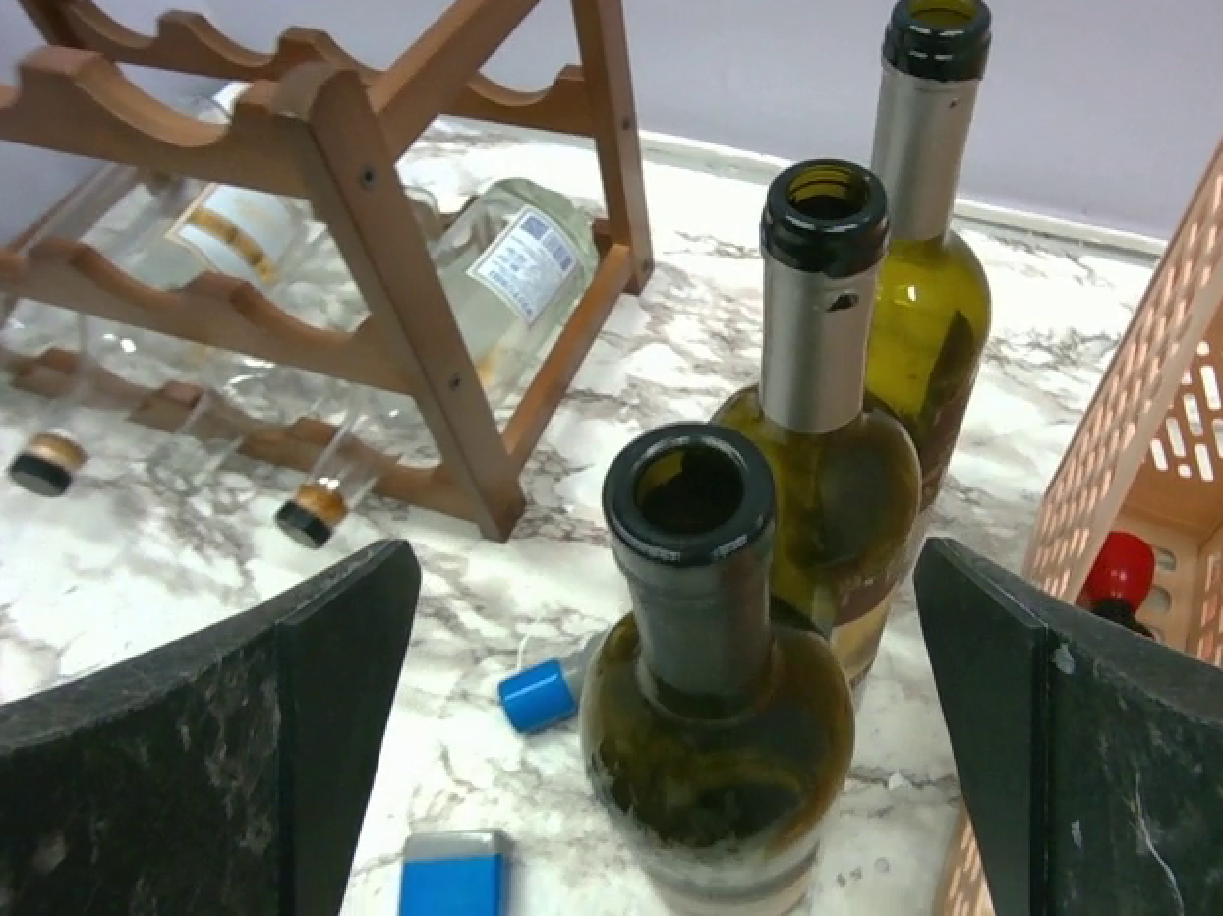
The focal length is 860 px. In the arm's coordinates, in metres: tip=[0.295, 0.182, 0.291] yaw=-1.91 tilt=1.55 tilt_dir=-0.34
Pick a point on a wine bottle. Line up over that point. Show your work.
Wine bottle: pixel (714, 708)
Where the gripper would land: (668, 557)
Error right in the picture ≈ 0.005 m
Error up in the picture ≈ -0.006 m
Picture right, in the arm's axes = (cos(yaw), sin(yaw)) = (cos(-1.91), sin(-1.91)) = (-0.333, -0.943)
Picture up, in the arm's axes = (-sin(yaw), cos(yaw)) = (0.943, -0.333)
Move = error right × picture right + error up × picture up = 0.005 × (-0.333, -0.943) + (-0.006) × (0.943, -0.333) = (-0.007, -0.003) m
New position = tip + move = (0.295, 0.182) + (-0.007, -0.003) = (0.288, 0.179) m
Distance to move = √((-0.007)² + (-0.003)²) = 0.008 m
Already lined up (within 0.02 m)? 0.008 < 0.02, so yes
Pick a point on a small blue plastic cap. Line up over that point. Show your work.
Small blue plastic cap: pixel (535, 694)
Where the gripper would land: (668, 557)
Error right in the picture ≈ -0.086 m
Error up in the picture ≈ 0.080 m (measured in the arm's xy plane; from this camera angle, the point appears below the landing spot)
Picture right, in the arm's axes = (cos(yaw), sin(yaw)) = (cos(-1.91), sin(-1.91)) = (-0.333, -0.943)
Picture up, in the arm's axes = (-sin(yaw), cos(yaw)) = (0.943, -0.333)
Move = error right × picture right + error up × picture up = -0.086 × (-0.333, -0.943) + 0.080 × (0.943, -0.333) = (0.104, 0.054) m
New position = tip + move = (0.295, 0.182) + (0.104, 0.054) = (0.399, 0.236) m
Distance to move = √(0.104² + 0.054²) = 0.117 m
Already lined up (within 0.02 m)? 0.117 ≥ 0.02, so no
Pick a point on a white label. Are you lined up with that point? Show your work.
White label: pixel (529, 262)
Where the gripper would land: (668, 557)
Error right in the picture ≈ -0.105 m
Error up in the picture ≈ 0.321 m
Picture right, in the arm's axes = (cos(yaw), sin(yaw)) = (cos(-1.91), sin(-1.91)) = (-0.333, -0.943)
Picture up, in the arm's axes = (-sin(yaw), cos(yaw)) = (0.943, -0.333)
Move = error right × picture right + error up × picture up = -0.105 × (-0.333, -0.943) + 0.321 × (0.943, -0.333) = (0.338, -0.008) m
New position = tip + move = (0.295, 0.182) + (0.338, -0.008) = (0.633, 0.174) m
Distance to move = √(0.338² + (-0.008)²) = 0.338 m
Lined up (within 0.02 m)? 0.338 ≥ 0.02, so no
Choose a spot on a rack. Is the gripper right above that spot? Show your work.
Rack: pixel (331, 114)
Where the gripper would land: (668, 557)
Error right in the picture ≈ -0.113 m
Error up in the picture ≈ 0.176 m
Picture right, in the arm's axes = (cos(yaw), sin(yaw)) = (cos(-1.91), sin(-1.91)) = (-0.333, -0.943)
Picture up, in the arm's axes = (-sin(yaw), cos(yaw)) = (0.943, -0.333)
Move = error right × picture right + error up × picture up = -0.113 × (-0.333, -0.943) + 0.176 × (0.943, -0.333) = (0.204, 0.048) m
New position = tip + move = (0.295, 0.182) + (0.204, 0.048) = (0.499, 0.230) m
Distance to move = √(0.204² + 0.048²) = 0.210 m
Lined up (within 0.02 m)? 0.210 ≥ 0.02, so no
